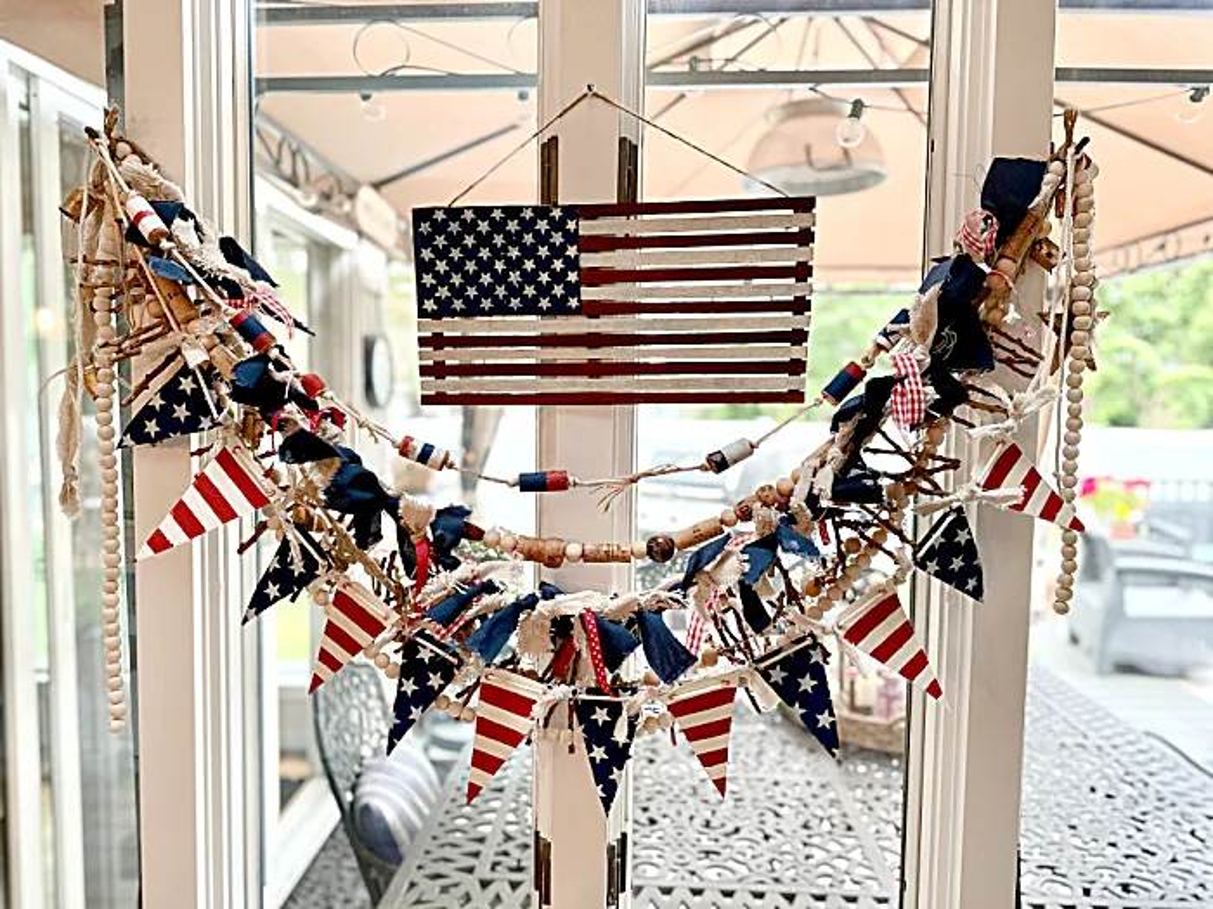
camera proximity the striped throw pillow near <394, 800> vs the surface at <584, 715>: The surface at <584, 715>.
farther from lens, the surface at <1170, 362> or the surface at <265, 393>: The surface at <1170, 362>.
the surface at <210, 198> camera depth: 3.5 metres.
